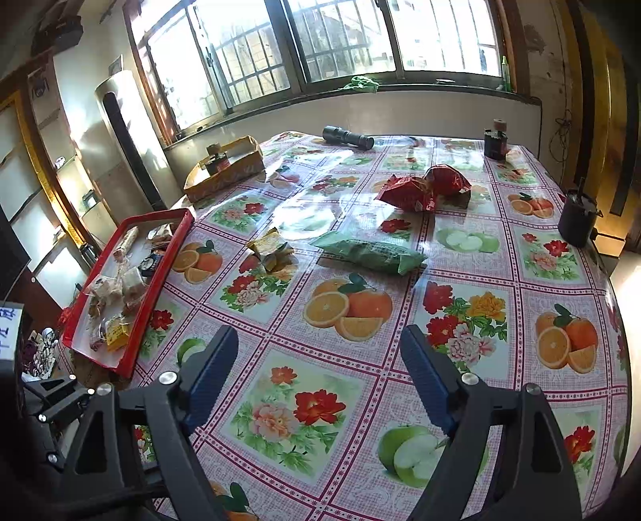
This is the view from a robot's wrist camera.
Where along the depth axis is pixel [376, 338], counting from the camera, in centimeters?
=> 21.5 centimeters
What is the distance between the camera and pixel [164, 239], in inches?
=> 13.8 inches
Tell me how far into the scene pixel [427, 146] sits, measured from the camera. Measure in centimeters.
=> 51.2 centimeters
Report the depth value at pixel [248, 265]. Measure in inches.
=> 13.2 inches
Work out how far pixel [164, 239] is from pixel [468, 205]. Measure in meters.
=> 0.489 meters
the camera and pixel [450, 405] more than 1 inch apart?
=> yes
